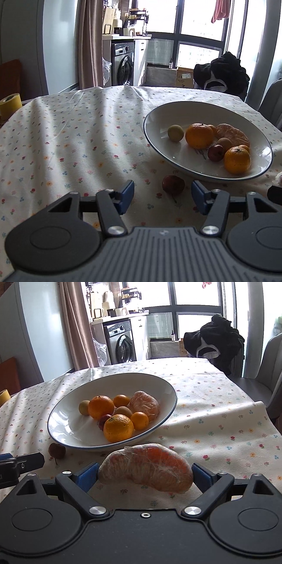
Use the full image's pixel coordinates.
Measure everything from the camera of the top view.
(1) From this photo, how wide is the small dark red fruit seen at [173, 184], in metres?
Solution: That'd be about 0.027 m.
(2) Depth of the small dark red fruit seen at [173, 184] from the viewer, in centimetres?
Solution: Somewhere near 17.3 cm.
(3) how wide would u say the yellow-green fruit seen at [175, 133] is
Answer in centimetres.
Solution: roughly 2.5 cm
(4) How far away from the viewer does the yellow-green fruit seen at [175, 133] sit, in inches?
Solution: About 9.8 in from the camera.
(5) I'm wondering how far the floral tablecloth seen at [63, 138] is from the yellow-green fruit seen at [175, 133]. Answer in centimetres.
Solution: About 19.4 cm.
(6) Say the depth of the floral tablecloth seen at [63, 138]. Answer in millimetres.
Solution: Close to 243 mm.
